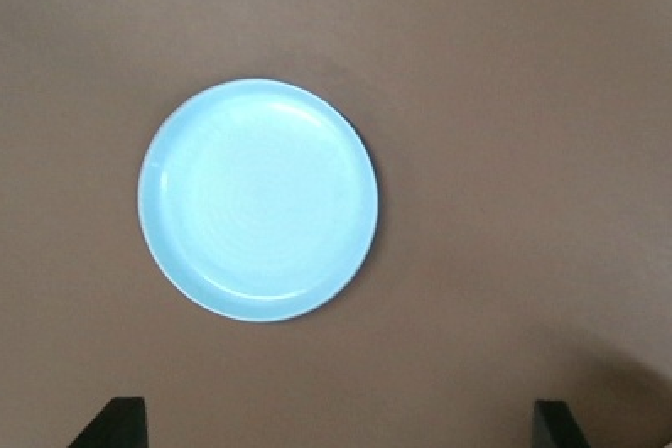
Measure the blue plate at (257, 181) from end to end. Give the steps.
Real size ≈ 18.6 cm
Edge pixels: (258, 80), (258, 320)
Apparent size = 320 − 80 = 240 px
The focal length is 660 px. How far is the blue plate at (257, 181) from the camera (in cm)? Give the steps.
Depth = focal length × real size ÷ apparent size = 660 × 18.6 ÷ 240 = 51.2 cm
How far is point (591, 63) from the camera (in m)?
0.50
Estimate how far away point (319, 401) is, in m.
0.53
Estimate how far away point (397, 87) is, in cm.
50.8
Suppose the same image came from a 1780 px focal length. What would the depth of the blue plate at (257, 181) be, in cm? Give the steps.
Depth = focal length × real size ÷ apparent size = 1780 × 18.6 ÷ 240 = 137.9 cm
